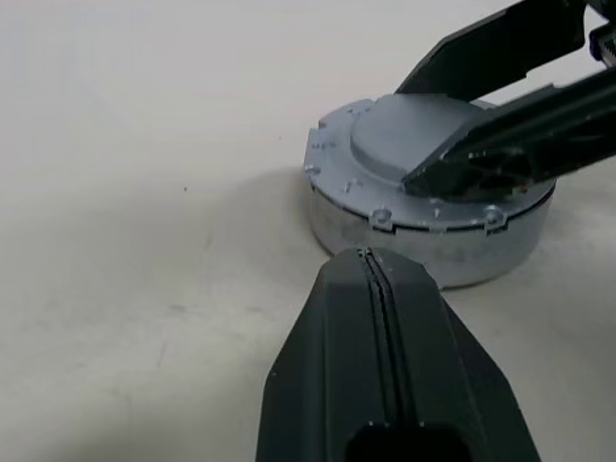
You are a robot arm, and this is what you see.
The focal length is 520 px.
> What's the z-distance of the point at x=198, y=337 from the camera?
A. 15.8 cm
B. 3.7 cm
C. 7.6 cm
A
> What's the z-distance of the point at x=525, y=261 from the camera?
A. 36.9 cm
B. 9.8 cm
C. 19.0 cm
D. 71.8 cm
C
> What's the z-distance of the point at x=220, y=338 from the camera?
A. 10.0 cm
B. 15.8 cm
B
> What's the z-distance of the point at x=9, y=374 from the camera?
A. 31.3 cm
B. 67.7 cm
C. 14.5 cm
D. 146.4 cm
C
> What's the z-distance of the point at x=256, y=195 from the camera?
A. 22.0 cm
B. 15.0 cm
A
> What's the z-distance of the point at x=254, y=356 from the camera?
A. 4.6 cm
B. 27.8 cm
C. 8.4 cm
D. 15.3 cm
D
